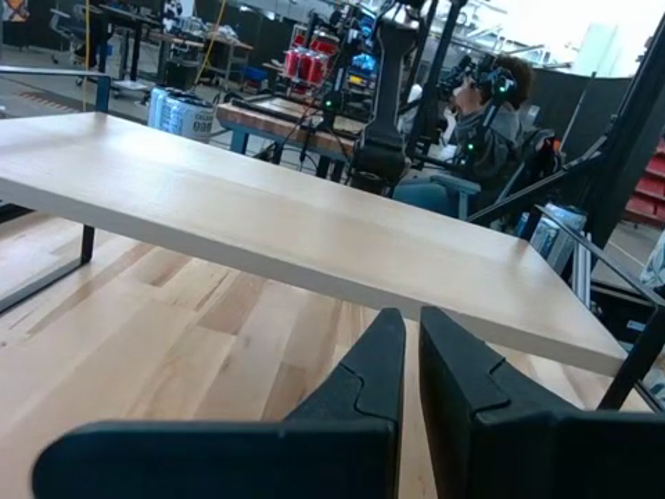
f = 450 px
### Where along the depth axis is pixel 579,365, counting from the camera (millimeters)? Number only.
221

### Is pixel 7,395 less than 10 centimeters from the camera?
no

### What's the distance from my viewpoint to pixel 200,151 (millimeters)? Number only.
385

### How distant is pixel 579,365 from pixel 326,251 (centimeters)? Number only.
14.6

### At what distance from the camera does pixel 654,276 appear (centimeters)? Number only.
254.2

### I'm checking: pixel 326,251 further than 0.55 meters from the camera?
no

